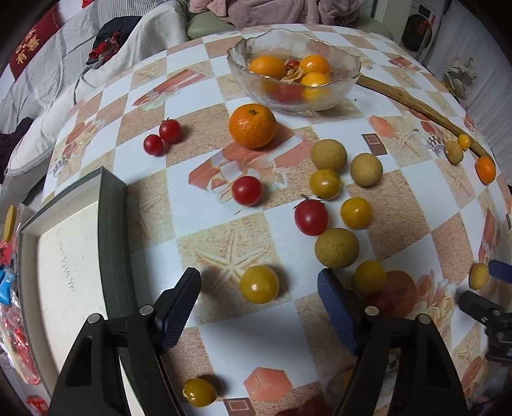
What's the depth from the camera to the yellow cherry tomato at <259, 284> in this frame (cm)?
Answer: 10.4 centimeters
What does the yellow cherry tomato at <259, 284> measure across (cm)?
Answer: 2.3 centimeters
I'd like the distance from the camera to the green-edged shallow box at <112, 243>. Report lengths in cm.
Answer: 11.2 centimeters
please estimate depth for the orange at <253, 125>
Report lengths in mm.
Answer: 130 millimeters
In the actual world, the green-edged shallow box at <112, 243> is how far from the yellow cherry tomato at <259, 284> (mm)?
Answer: 107 millimeters
